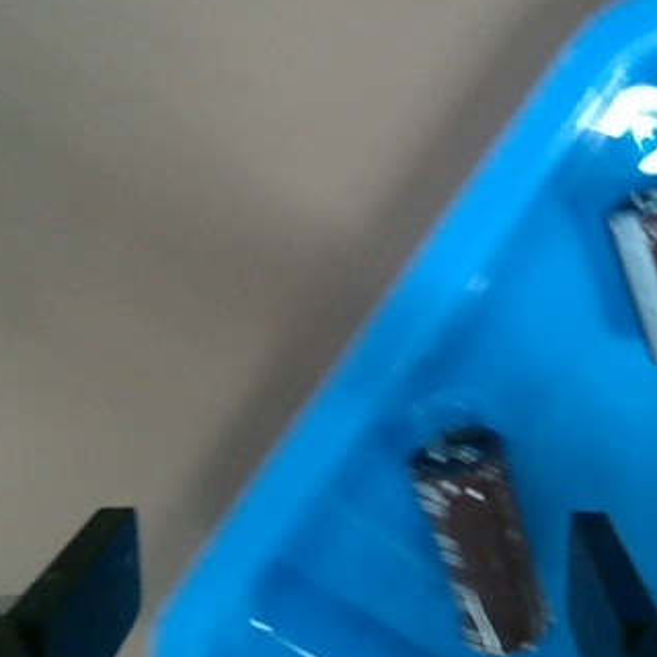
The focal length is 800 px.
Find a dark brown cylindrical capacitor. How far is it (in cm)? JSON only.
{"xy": [462, 477], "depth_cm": 21.9}
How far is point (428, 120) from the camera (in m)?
0.228
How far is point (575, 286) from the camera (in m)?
0.234
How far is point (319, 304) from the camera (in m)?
0.240
